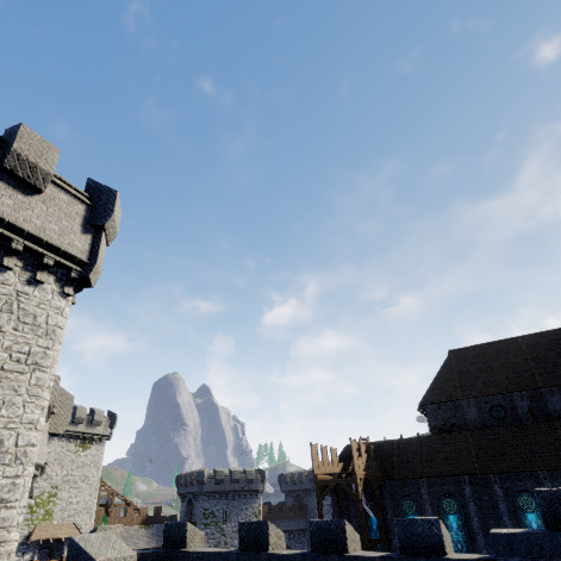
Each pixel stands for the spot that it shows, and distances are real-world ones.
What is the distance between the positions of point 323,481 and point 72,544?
67.5 feet

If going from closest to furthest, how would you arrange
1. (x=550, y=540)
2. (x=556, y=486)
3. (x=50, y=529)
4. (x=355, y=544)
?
(x=550, y=540) < (x=355, y=544) < (x=556, y=486) < (x=50, y=529)

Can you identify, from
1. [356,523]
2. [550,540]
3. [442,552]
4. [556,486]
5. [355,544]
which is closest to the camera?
[550,540]

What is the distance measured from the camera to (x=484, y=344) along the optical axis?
123 ft

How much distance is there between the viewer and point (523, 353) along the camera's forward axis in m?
34.7

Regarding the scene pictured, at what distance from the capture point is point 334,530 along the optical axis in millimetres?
12510

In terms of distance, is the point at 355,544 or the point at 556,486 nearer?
the point at 355,544

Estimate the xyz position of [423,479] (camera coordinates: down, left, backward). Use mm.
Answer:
(15662, -11108, -29558)

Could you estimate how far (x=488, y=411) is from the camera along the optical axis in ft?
106

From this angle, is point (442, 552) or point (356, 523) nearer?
point (442, 552)

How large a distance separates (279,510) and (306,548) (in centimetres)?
711

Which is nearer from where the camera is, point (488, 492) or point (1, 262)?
point (1, 262)

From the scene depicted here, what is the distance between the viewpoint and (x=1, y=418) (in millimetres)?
9695

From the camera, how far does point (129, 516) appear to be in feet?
155

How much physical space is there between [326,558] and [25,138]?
16.6 meters

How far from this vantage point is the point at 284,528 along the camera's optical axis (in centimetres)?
5980

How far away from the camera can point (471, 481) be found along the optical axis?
28433 mm

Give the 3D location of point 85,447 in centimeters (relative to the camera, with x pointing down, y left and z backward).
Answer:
(2020, 2360, -4378)

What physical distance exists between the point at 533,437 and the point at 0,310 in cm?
3407

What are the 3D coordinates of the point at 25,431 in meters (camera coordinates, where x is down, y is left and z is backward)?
(4.25, 7.14, -10.10)

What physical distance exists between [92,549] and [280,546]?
23.9 feet

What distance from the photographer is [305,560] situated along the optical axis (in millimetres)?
12273

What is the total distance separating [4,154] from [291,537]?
222 ft
